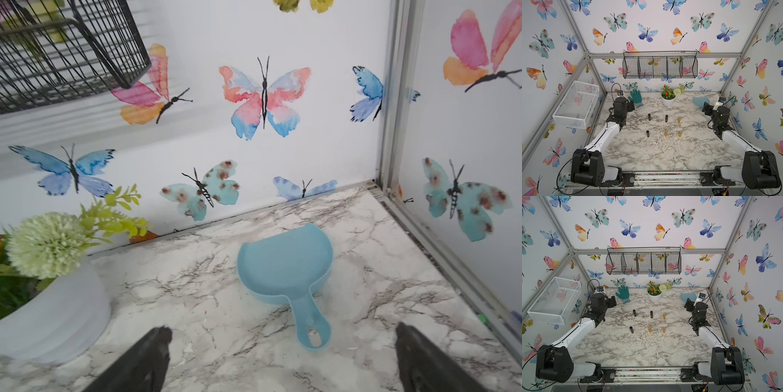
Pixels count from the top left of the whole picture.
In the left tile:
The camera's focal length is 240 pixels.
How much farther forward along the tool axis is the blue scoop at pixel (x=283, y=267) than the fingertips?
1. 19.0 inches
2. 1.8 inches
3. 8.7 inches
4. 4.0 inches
3
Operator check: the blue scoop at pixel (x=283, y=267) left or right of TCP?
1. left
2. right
2
